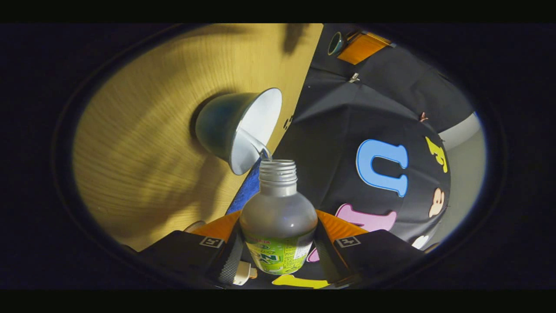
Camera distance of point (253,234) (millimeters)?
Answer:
89 millimeters
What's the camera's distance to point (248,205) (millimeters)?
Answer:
102 millimeters
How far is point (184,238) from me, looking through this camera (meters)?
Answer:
0.061 meters
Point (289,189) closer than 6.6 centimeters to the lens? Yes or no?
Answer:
no
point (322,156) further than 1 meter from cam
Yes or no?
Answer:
no
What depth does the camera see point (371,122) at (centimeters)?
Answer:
48.8 centimeters
